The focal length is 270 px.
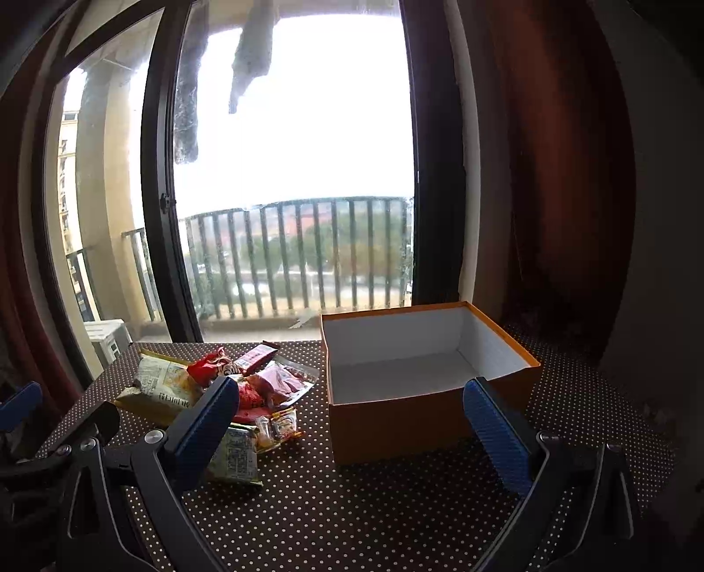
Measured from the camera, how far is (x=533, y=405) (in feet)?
1.22

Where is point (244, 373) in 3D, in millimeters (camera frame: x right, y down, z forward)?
(-209, 138, 485)

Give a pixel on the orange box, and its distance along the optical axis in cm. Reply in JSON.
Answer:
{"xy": [396, 422], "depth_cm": 28.2}

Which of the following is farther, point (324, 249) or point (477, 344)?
point (324, 249)

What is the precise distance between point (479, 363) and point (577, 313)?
29.4 centimetres

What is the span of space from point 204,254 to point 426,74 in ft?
2.58

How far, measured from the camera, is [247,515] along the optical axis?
22.9 centimetres

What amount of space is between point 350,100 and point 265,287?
57.3cm

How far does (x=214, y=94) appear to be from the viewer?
511mm

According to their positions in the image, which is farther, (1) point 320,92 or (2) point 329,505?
(1) point 320,92

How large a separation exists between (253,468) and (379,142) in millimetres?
734

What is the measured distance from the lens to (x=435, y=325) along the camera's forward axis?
516mm

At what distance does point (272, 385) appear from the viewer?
423 millimetres

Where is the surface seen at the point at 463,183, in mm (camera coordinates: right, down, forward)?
(272, -292, 595)

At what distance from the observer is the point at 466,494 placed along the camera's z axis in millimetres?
250

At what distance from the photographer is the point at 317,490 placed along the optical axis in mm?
272

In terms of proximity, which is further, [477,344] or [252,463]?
[477,344]

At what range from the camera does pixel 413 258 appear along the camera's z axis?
72.8 cm
